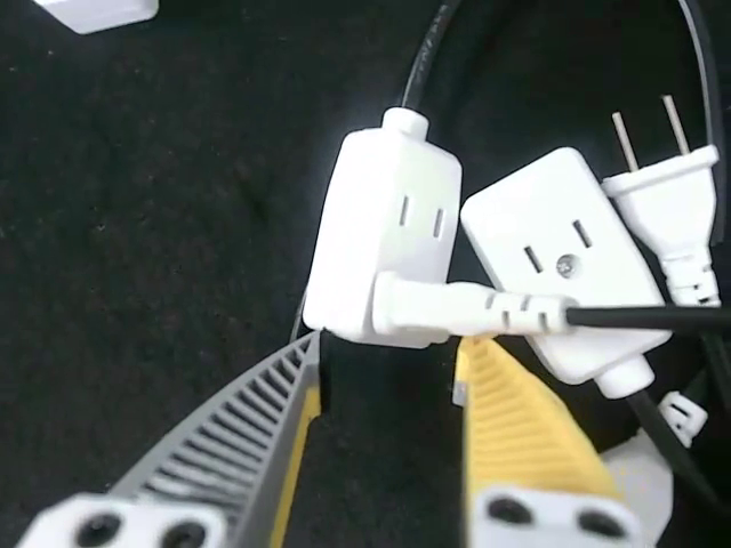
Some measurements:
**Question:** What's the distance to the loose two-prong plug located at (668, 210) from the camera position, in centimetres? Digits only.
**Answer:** 12.6

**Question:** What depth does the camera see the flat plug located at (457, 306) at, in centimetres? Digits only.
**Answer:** 10.8

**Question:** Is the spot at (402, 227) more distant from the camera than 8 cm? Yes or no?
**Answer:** yes

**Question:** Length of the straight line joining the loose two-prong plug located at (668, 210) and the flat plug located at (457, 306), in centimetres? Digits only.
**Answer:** 6.1

